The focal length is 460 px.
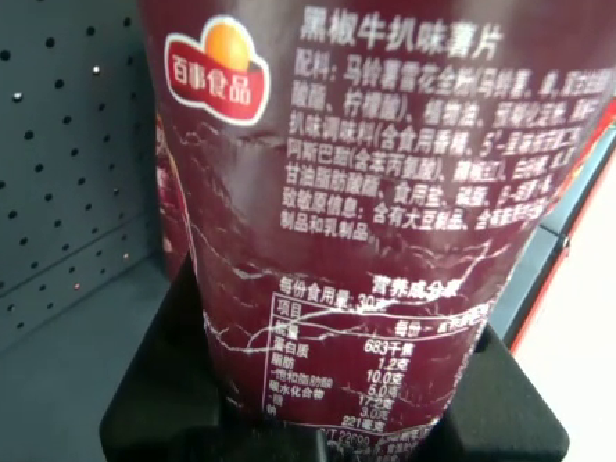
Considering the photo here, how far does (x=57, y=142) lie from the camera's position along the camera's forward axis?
0.257 metres

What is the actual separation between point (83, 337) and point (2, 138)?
0.167 meters

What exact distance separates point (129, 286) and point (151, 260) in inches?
1.25

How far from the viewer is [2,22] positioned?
200 mm

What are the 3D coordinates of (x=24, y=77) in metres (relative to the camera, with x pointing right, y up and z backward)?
(-0.146, 0.080, -0.221)

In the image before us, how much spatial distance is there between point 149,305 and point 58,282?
75 millimetres

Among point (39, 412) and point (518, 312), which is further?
point (518, 312)

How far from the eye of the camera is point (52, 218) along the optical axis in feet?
0.925

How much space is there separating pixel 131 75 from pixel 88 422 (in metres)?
0.234

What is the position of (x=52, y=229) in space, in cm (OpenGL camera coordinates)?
(-17.0, 0.1, -28.7)

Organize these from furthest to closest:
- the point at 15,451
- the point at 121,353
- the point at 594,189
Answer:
the point at 594,189
the point at 121,353
the point at 15,451

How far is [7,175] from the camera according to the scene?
24.2 centimetres

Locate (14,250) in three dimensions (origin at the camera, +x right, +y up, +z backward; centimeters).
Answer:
(-18.7, -1.2, -27.2)

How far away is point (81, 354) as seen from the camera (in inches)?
12.72

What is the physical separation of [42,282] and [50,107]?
0.129 metres

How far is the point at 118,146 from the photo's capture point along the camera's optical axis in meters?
0.296

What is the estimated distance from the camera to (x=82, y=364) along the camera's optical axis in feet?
1.048

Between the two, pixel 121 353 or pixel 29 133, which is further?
pixel 121 353

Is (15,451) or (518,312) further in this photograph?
(518,312)

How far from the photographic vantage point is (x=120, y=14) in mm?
246

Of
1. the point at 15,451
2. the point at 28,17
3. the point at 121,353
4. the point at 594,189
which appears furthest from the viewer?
the point at 594,189

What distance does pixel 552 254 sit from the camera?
544 mm

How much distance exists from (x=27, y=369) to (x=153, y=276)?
11.8 cm
